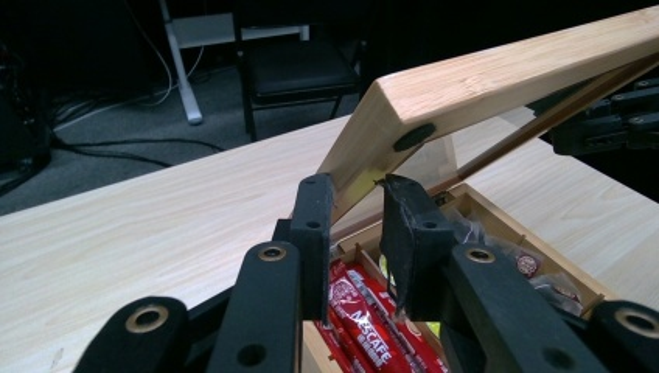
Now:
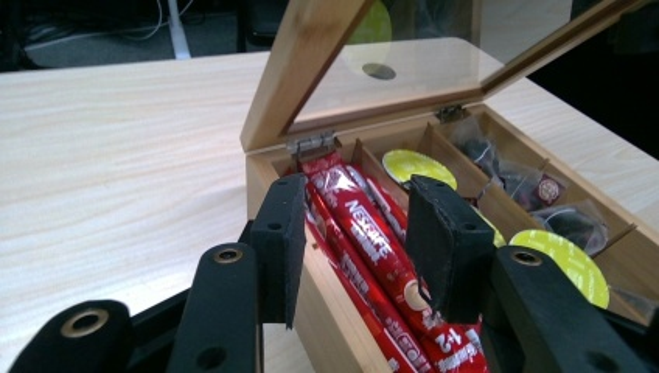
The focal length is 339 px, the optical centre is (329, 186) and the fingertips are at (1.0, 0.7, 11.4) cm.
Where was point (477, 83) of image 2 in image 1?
[455, 171]
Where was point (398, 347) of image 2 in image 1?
out of view
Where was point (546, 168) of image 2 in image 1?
[523, 243]
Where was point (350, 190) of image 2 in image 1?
[354, 301]
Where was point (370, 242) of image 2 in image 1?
[373, 349]
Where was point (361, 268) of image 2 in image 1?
[368, 371]
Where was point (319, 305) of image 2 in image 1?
out of view
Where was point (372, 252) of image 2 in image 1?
[375, 358]
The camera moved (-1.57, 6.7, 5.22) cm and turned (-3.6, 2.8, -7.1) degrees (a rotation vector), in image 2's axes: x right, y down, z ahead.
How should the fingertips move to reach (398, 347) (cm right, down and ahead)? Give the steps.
In image 1: out of view, so can't triangulate
Depth ≈ 15.5 cm
Right of the camera = (x - centre x) · depth / focal length = (398 - 329) · 15.5 / 339 = 3.2 cm
Down from the camera = (y - centre y) · depth / focal length = (347 - 186) · 15.5 / 339 = 7.4 cm
From the fingertips = (right, down, depth) - fingertips = (3.2, 7.4, 15.5) - (1.0, 0.7, 11.4) = (2.2, 6.7, 4.1) cm
Between the fingers? no
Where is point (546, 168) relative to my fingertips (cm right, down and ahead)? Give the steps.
In image 1: (523, 243)
Lens distortion: small
Without the rotation = (523, 243) rotated by (3.6, -2.8, 7.1) degrees = (493, 242)
Shift in y = 242 - 168 = 74 px
Pixels from centre = 242 - 186 = 56 px
Depth = (focal length · move down - pixels from centre · move ahead) / shift = (339 · 6.7 - 56 · 5.22) / 74 = (2271.3 - 292.32) / 74 = 1978.98 / 74 = 26.7 cm
Right of the camera ≈ 17.2 cm
Down from the camera ≈ -1.5 cm
From the fingertips = (right, down, depth) - fingertips = (17.2, -1.5, 26.7) - (1.0, 0.7, 11.4) = (16.2, -2.2, 15.3) cm
Between the fingers? no
